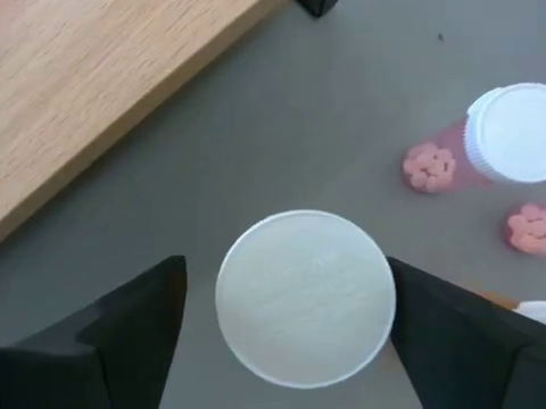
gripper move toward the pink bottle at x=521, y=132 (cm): 6 right, then 4 up, then 0 forward
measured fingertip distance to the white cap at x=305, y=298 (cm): 2
